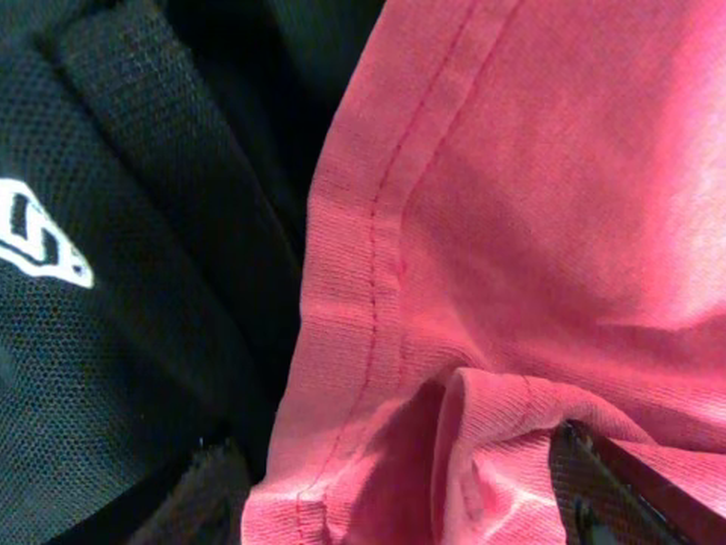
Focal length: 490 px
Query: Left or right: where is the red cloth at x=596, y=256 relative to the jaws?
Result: For the red cloth at x=596, y=256, it's right.
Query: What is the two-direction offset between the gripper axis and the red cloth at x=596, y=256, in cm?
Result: Go 4.0 cm to the right and 3.1 cm up.
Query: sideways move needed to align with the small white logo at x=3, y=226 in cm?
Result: Roughly 5.7 cm to the left.
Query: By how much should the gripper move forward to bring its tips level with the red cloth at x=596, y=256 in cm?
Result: Roughly 2.1 cm ahead of the tips.
